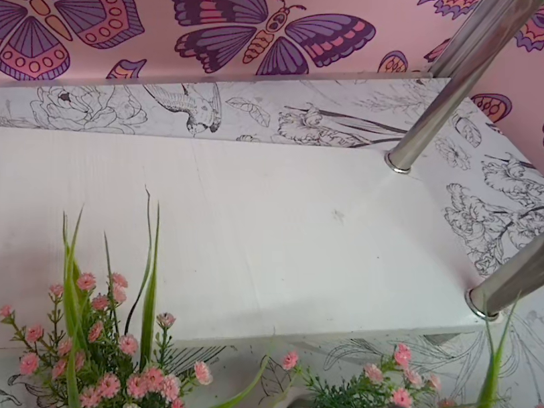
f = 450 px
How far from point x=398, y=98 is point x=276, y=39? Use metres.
0.238 metres.

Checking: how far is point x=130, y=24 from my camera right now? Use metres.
0.540 metres.

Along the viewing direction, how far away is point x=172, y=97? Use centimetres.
59.1 centimetres.

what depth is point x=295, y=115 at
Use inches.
26.2 inches.

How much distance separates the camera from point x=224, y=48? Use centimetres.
64.0 centimetres.

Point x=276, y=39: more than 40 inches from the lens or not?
No.

